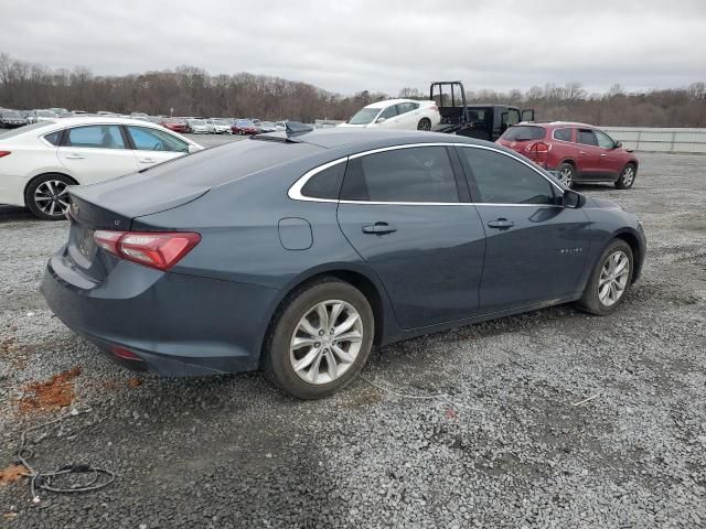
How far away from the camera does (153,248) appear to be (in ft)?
8.69

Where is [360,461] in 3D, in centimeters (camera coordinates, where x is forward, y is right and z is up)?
(266, 3, -95)

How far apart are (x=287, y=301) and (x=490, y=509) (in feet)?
4.61

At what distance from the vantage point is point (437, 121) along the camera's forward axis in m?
17.7

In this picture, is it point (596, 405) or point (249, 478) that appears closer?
point (249, 478)

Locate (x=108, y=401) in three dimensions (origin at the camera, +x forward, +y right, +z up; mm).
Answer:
(3068, -1362, -765)

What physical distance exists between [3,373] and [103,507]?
5.14 ft

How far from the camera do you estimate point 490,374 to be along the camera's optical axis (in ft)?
11.8

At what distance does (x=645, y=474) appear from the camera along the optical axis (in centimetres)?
264

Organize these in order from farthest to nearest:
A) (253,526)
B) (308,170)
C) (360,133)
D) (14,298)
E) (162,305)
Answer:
(14,298), (360,133), (308,170), (162,305), (253,526)

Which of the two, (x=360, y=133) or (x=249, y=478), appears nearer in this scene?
(x=249, y=478)

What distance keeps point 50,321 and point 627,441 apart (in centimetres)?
394

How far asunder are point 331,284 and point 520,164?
6.41 feet

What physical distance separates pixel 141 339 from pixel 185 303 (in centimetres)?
28

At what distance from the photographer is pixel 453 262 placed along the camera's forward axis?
3.57 metres

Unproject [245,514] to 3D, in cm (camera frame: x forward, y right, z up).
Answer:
(228, -44, -103)

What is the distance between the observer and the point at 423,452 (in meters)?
2.74

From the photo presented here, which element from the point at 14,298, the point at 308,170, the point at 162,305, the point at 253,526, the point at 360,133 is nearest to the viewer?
the point at 253,526

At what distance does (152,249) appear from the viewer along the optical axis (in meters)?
2.65

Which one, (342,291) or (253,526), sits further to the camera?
(342,291)

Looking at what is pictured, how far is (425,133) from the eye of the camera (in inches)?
153

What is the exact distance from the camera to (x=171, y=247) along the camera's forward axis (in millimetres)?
2660

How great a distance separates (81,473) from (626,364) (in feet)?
11.2
